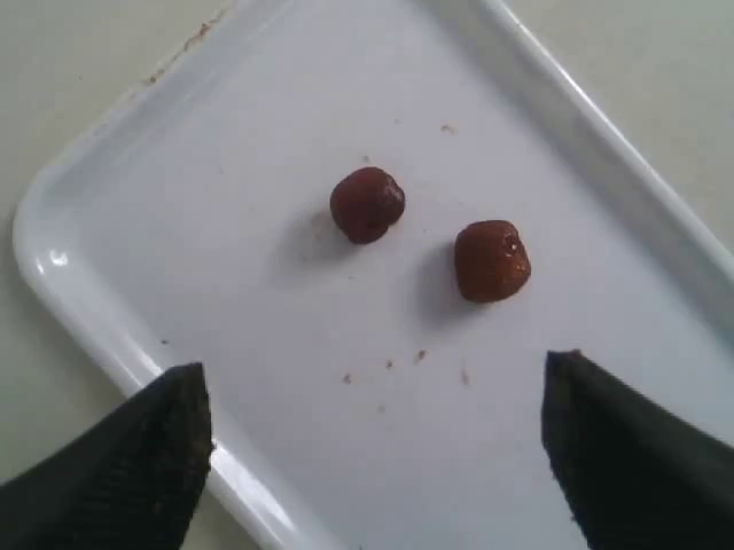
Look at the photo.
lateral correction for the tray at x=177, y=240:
left
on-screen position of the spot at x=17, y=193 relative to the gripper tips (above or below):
above
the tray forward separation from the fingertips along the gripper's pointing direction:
4.0in
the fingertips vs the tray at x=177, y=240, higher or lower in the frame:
lower
